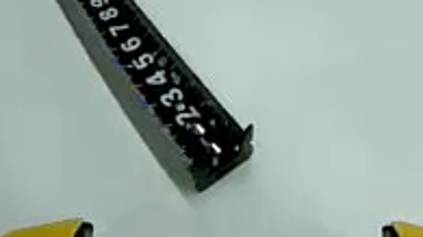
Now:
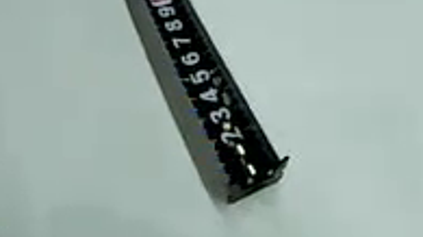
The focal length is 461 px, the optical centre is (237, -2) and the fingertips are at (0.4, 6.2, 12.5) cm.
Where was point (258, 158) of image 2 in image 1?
[221, 134]
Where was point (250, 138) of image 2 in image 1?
[208, 114]
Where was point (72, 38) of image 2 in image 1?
[8, 47]
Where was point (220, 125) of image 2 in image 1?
[173, 107]
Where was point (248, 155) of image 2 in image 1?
[209, 133]
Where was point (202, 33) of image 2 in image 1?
[140, 16]
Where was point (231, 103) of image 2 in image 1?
[181, 82]
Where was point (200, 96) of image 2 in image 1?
[147, 81]
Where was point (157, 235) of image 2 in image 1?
out of view
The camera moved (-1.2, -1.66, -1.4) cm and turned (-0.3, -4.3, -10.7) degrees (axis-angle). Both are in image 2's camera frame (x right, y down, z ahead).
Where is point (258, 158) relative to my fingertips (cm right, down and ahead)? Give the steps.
Same point in image 1: (221, 134)
Lens distortion: too large to triangulate
Depth ≈ 16.9 cm
Right of the camera ≈ 0.8 cm
Down from the camera ≈ 6.1 cm
Offset = (right, down, depth) - fingertips = (0.8, 6.1, 16.9) - (0.4, 6.2, 12.5) = (0.4, -0.1, 4.4) cm
Would the fingertips close on that exact spot? no
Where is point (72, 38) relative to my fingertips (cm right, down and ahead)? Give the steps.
Same point in image 1: (8, 47)
Lens distortion: large, but it mostly cancels out here
Without the rotation = (8, 47) rotated by (0.3, 4.3, 10.7) degrees = (45, 4)
Shift in y = 4 - 38 = -34 px
Pixels from centre = 4 - (-2) = 6 px
Depth = (focal length * move down - pixels from centre * move ahead) / shift = (461 * (-1.66) - 6 * (-1.4)) / (-34) = (-765.26 - (-8.4)) / (-34) = -756.86 / (-34) = 22.3 cm
Right of the camera ≈ -8.3 cm
Down from the camera ≈ 2.0 cm
Offset = (right, down, depth) - fingertips = (-8.3, 2.0, 22.3) - (0.4, 6.2, 12.5) = (-8.7, -4.2, 9.8) cm
Would the fingertips close on that exact spot? no
